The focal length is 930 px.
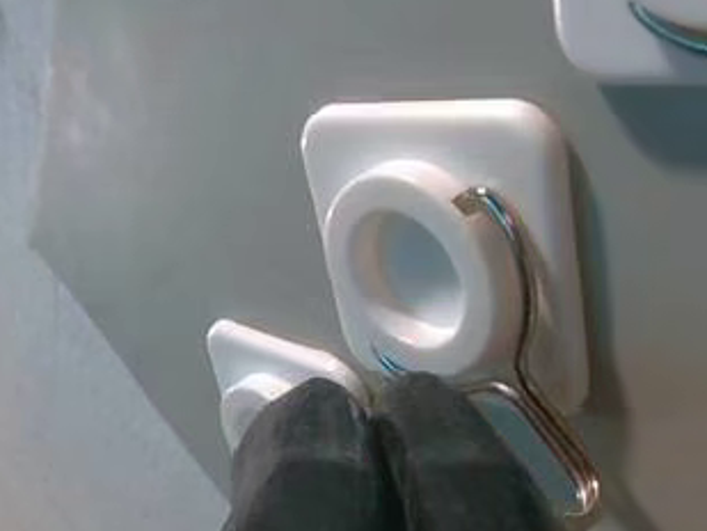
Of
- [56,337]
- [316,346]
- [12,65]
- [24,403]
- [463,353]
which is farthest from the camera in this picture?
[24,403]

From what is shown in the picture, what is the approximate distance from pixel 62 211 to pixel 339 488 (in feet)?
0.557

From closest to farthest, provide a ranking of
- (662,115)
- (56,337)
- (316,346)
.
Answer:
(662,115), (316,346), (56,337)

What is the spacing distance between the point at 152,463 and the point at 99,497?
65mm

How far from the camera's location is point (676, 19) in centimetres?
8.2

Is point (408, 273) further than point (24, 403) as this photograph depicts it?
No

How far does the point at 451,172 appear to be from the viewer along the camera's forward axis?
0.115 m

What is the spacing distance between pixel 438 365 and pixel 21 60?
13.7 centimetres

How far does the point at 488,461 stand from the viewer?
0.247 feet

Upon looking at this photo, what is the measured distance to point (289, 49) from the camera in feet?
0.439

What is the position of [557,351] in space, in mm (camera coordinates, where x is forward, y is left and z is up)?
(115, -25, -11)

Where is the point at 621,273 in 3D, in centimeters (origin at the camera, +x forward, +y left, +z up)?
(10.8, -3.0, -0.1)

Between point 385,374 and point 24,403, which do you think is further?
point 24,403

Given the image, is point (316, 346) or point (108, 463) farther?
point (108, 463)

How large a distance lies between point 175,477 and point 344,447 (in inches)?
6.81

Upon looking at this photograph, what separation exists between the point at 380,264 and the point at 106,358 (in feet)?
0.445

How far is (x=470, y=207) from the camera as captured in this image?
11.0cm

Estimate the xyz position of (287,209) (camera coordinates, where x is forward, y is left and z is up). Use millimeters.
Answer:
(148, 11, 8)

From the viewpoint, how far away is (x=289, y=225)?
5.89 inches

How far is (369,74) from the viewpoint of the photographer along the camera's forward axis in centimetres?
12.5

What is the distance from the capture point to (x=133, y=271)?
0.202 metres

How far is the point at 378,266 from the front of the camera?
128 mm

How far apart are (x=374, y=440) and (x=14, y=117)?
0.171m
